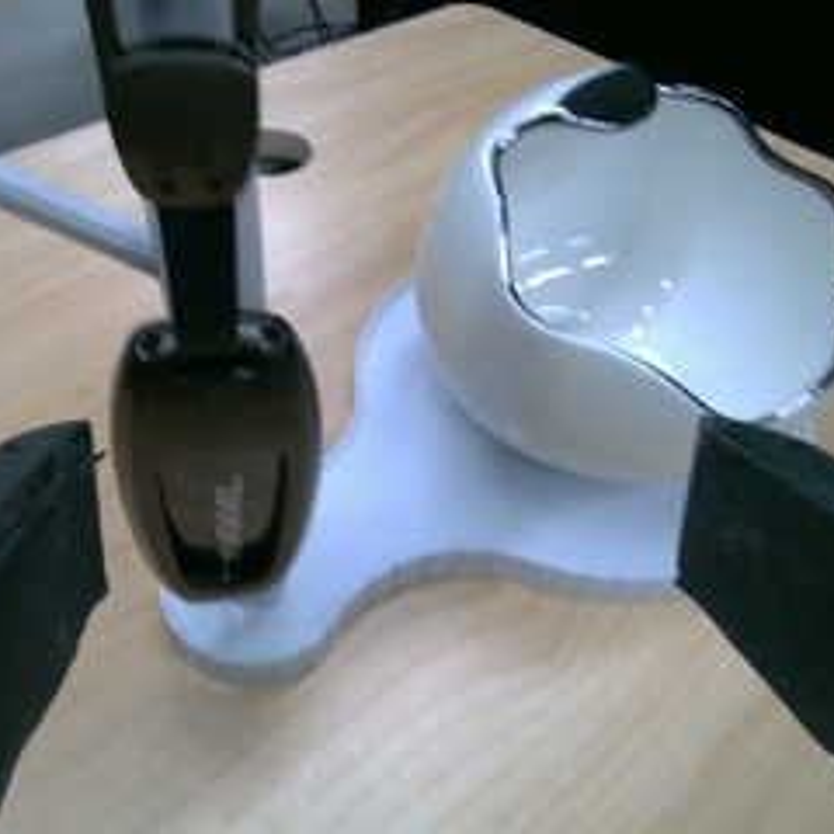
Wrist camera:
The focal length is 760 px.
For the black key fob, the width is 4 centimeters.
To grasp the bowl, the gripper must open about 12 centimeters.
The straight-line distance between the black key fob located at [217, 429] and the bowl located at [637, 272] is 21 centimeters.
